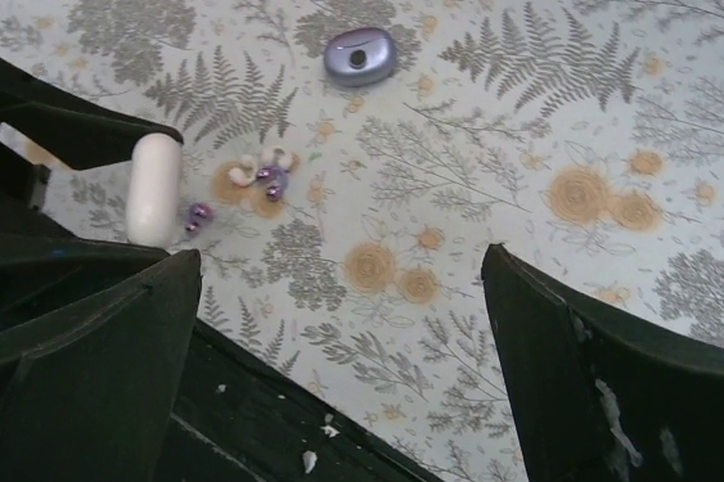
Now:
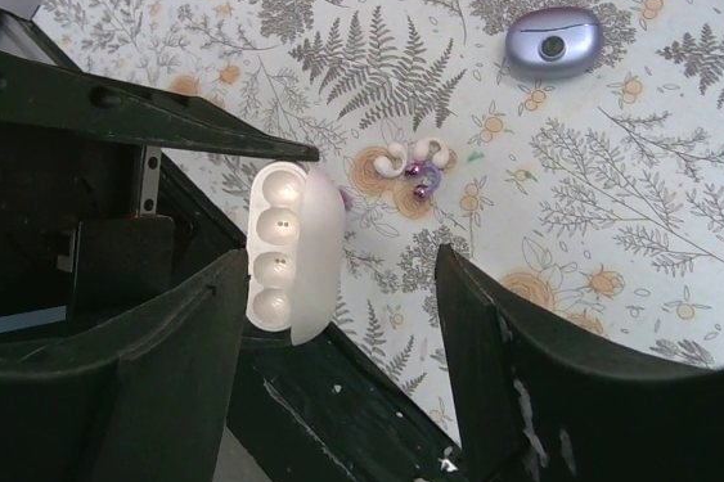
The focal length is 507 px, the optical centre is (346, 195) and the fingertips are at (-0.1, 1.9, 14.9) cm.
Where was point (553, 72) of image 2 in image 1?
[363, 79]
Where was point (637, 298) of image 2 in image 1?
[456, 246]
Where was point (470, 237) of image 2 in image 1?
[319, 223]
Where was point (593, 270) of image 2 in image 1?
[420, 231]
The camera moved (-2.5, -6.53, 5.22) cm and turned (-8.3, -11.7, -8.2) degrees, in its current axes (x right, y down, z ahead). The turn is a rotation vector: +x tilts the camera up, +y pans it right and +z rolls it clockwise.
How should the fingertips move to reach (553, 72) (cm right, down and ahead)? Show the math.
Same point in image 1: (363, 79)
Lens distortion: small
Corrected for the turn = (363, 79) rotated by (8.3, 11.7, 8.2) degrees = (495, 5)
Shift in y = 5 - 72 = -67 px
Pixels from centre = 5 - 195 = -190 px
Depth = (focal length * move down - pixels from centre * move ahead) / shift = (507 * (-6.53) - (-190) * 5.22) / (-67) = (-3310.71 - (-991.8)) / (-67) = -2318.91 / (-67) = 34.6 cm
Right of the camera: about 14.3 cm
Down from the camera: about -8.5 cm
From the fingertips = (right, down, depth) - fingertips = (14.3, -8.5, 34.6) - (-0.1, 1.9, 14.9) = (14.4, -10.4, 19.7) cm
Between the fingers? no
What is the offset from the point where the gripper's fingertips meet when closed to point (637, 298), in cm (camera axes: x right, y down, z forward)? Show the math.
Same point in image 1: (456, 246)
Lens distortion: small
Corrected for the turn = (456, 246) rotated by (8.3, 11.7, 8.2) degrees = (566, 197)
Shift in y = 197 - 298 = -101 px
Pixels from centre = 197 - 195 = 2 px
Depth = (focal length * move down - pixels from centre * move ahead) / shift = (507 * (-6.53) - 2 * 5.22) / (-101) = (-3310.71 - 10.44) / (-101) = -3321.15 / (-101) = 32.9 cm
Right of the camera: about 19.1 cm
Down from the camera: about 6.8 cm
From the fingertips = (right, down, depth) - fingertips = (19.1, 6.8, 32.9) - (-0.1, 1.9, 14.9) = (19.2, 4.9, 18.0) cm
Between the fingers? no
